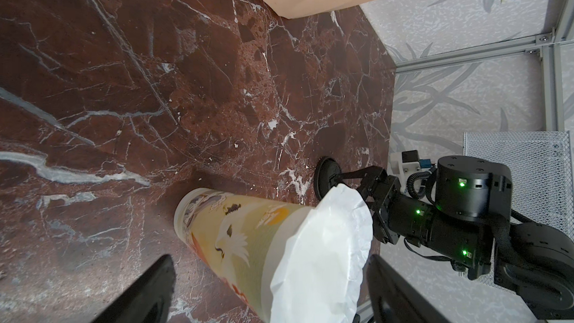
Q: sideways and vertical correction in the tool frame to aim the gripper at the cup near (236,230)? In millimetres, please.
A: left: 25 millimeters, down: 50 millimeters
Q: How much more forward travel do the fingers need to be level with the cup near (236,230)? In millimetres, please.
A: 62 millimeters
